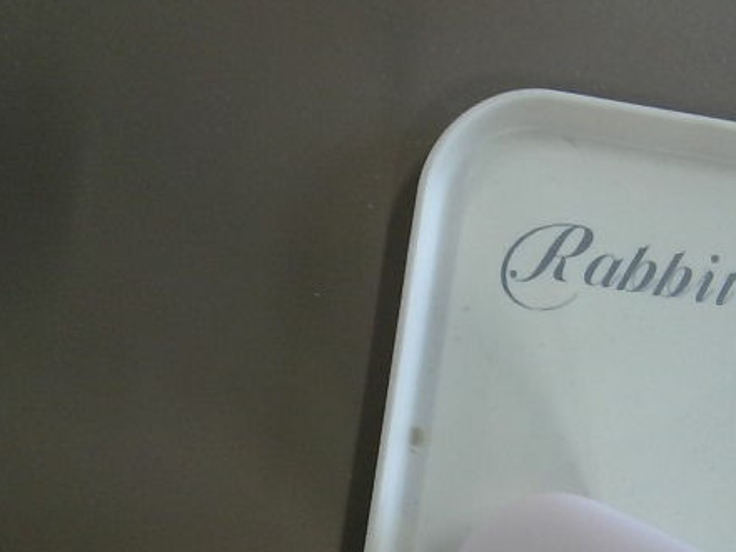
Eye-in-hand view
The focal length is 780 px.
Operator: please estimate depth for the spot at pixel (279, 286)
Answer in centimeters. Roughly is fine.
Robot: around 23 centimetres
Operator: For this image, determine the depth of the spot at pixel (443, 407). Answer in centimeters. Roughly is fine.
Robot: around 23 centimetres
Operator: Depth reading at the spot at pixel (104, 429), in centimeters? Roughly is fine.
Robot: around 23 centimetres
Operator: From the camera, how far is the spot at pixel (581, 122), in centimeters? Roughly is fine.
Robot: around 23 centimetres
